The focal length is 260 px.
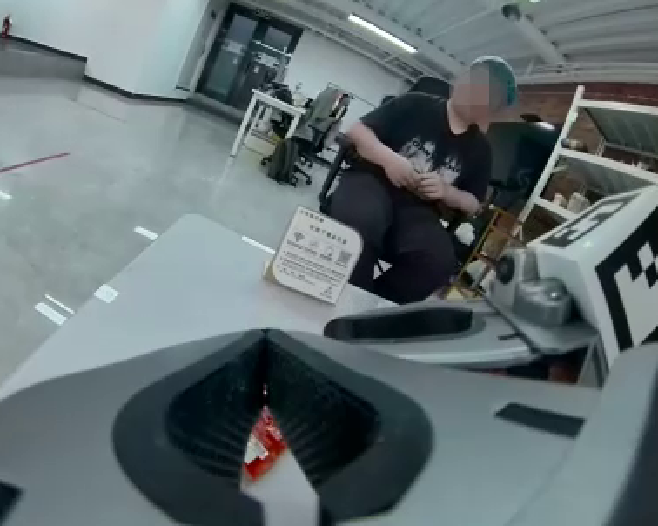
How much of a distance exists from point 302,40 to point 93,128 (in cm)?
400.2

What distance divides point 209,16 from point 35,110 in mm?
3967

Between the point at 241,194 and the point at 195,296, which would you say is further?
the point at 241,194

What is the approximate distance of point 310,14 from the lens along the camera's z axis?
10.728ft

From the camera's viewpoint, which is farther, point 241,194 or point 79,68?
point 79,68

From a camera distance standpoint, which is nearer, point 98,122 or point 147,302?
point 147,302

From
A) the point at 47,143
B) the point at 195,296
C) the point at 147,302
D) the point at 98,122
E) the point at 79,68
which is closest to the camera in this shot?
the point at 147,302

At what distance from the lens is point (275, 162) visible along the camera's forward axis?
2491 millimetres

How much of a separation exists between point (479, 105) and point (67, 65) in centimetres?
481.8

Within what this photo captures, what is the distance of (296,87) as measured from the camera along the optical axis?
399.7 centimetres

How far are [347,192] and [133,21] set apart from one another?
4299 millimetres

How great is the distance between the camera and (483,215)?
1.90 m

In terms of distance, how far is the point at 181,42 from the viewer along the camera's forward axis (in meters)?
2.93

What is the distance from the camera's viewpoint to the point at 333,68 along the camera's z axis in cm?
395.9

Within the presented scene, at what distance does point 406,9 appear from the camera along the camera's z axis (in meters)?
2.75

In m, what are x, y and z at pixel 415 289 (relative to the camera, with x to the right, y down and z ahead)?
(0.284, 0.093, 0.892)

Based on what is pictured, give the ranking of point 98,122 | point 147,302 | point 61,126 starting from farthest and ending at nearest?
point 98,122, point 61,126, point 147,302

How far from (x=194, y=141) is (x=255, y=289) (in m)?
2.67

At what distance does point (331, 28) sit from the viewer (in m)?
3.54

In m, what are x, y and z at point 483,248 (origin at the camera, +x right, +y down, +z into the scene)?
(1.180, -0.074, 1.965)

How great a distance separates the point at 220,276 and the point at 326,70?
5.02 meters

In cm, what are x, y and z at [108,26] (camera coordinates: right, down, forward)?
(-309.3, -337.5, 191.6)

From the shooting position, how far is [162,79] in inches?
120.88
